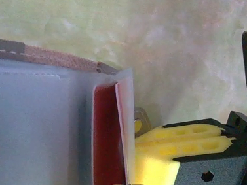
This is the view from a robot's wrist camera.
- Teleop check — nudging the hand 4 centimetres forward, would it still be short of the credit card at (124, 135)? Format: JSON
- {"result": false}
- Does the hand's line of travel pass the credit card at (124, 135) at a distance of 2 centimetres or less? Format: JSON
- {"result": true}
